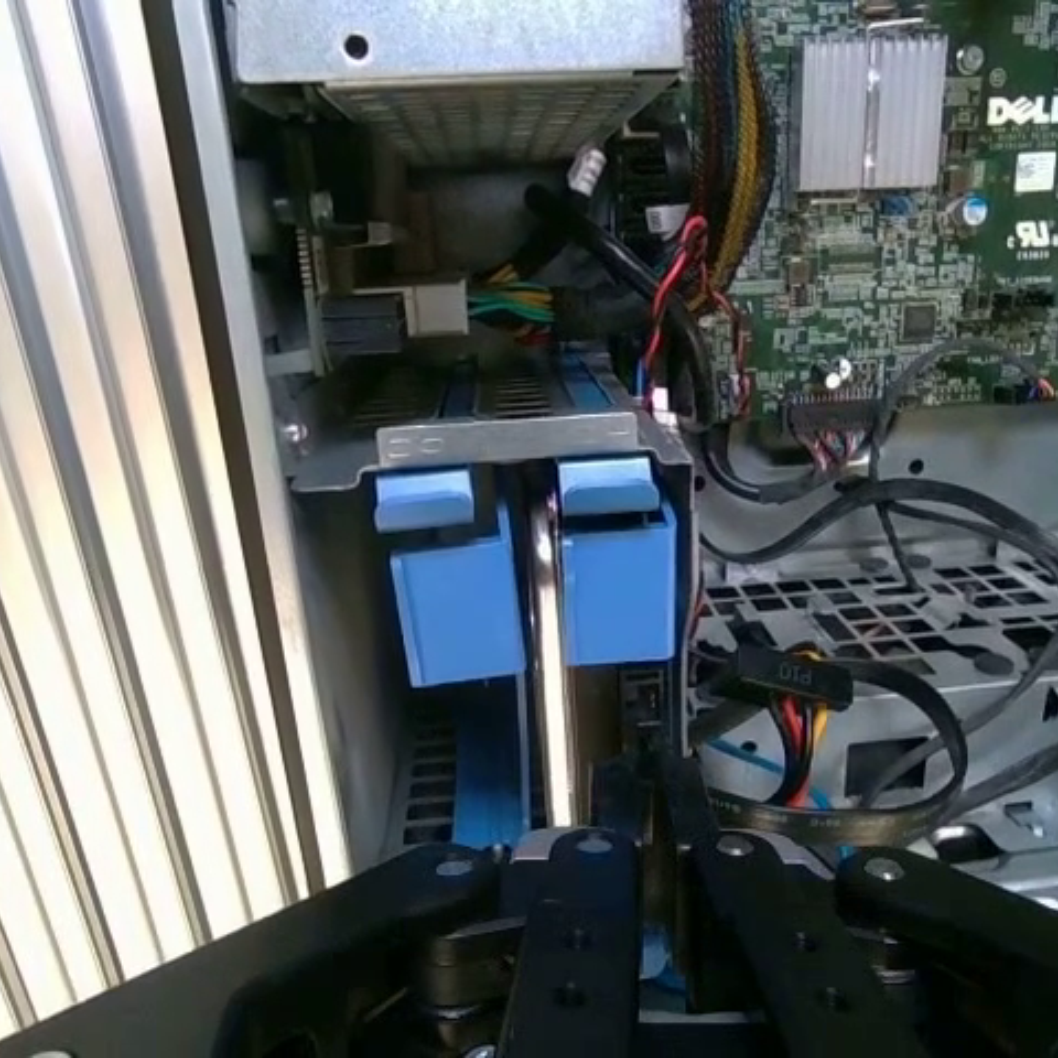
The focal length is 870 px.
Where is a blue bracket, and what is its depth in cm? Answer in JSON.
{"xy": [616, 516], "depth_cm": 15.8}
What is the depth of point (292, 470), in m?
0.140
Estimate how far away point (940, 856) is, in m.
0.246
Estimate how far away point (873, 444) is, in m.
0.295
